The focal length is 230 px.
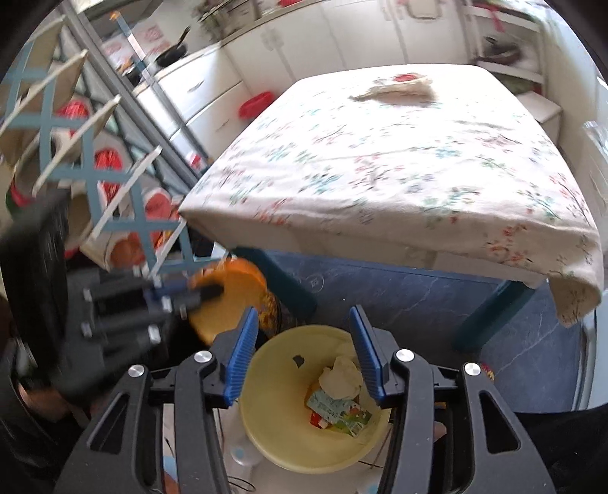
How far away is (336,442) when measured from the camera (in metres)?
0.319

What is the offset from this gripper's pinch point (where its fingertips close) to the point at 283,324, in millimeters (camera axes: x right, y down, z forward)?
(-56, 152, 485)

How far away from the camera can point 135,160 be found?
460 mm

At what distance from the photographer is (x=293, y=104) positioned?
1.306 ft

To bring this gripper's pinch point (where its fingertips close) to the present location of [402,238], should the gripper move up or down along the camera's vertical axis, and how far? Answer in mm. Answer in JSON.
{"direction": "up", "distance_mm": 49}

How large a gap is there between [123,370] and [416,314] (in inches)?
21.90

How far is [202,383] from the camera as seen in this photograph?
65 mm

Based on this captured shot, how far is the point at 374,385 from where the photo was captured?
0.071 metres

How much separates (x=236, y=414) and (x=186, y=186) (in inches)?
27.90

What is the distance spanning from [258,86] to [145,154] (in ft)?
4.270

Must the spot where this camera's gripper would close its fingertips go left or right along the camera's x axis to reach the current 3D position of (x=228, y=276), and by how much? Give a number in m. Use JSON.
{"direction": "left", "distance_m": 0.055}

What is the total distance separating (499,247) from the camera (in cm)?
12.1

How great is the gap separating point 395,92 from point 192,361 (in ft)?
1.311

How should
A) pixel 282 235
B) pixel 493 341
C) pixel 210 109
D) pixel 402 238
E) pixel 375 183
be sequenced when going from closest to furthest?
1. pixel 402 238
2. pixel 375 183
3. pixel 282 235
4. pixel 493 341
5. pixel 210 109

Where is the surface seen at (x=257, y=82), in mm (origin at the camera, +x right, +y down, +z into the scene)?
(-327, -1202, 1283)

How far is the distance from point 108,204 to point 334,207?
46.7cm

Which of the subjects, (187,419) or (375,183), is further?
(375,183)

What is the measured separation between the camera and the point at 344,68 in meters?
1.033

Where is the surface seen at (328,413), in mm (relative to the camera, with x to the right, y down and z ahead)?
(47, 302, 370)

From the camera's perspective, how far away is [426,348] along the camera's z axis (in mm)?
445

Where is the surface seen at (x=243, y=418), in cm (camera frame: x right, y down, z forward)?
(-8.7, 23.6, 26.8)

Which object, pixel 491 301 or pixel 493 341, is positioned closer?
pixel 491 301

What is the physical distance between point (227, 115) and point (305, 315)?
4.476 ft

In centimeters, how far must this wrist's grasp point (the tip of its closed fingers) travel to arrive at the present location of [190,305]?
8.2

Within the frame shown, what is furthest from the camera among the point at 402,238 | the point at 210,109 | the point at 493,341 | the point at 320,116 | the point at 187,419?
the point at 210,109

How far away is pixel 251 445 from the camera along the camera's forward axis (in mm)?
435
